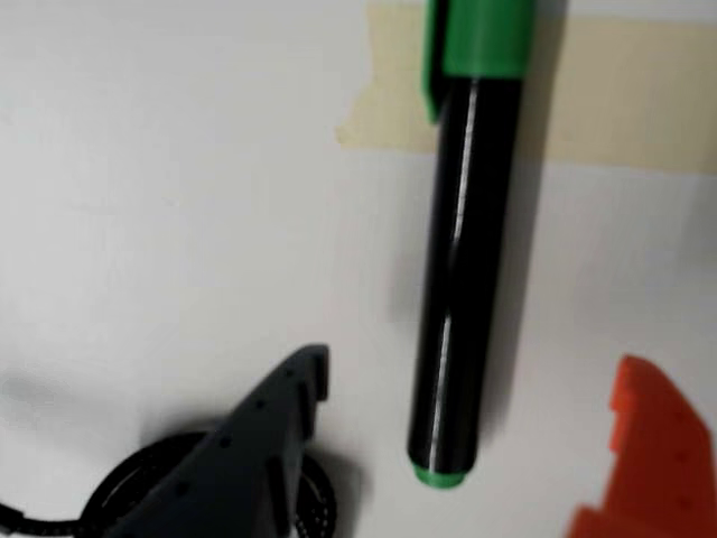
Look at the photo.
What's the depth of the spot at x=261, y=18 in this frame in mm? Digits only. 191
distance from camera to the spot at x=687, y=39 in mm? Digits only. 185
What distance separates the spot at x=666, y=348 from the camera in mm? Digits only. 209
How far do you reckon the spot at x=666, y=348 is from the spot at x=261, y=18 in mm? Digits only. 110
